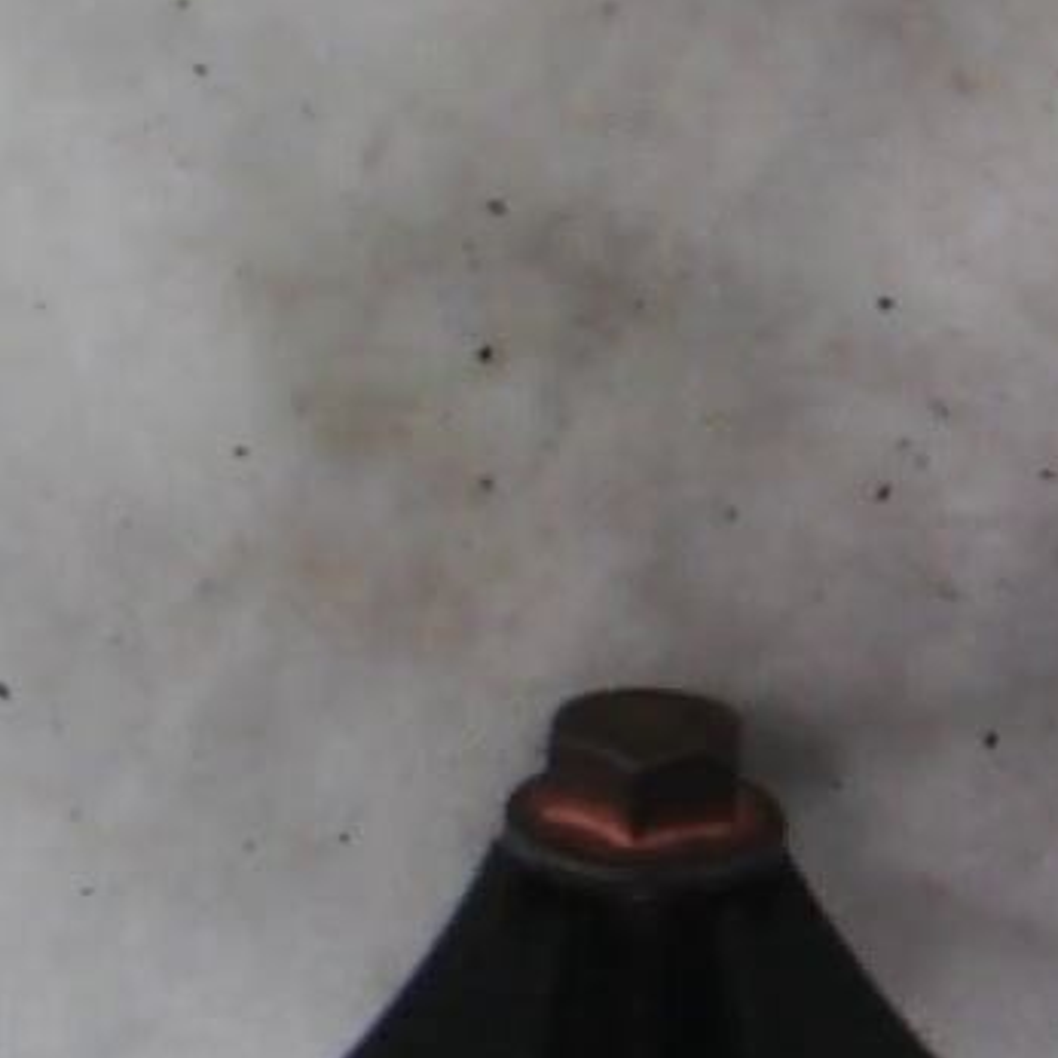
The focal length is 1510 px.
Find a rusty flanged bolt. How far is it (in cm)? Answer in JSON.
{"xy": [640, 799], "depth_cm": 10.1}
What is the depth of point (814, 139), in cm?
11.0
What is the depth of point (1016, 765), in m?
0.118
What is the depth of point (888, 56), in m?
0.109
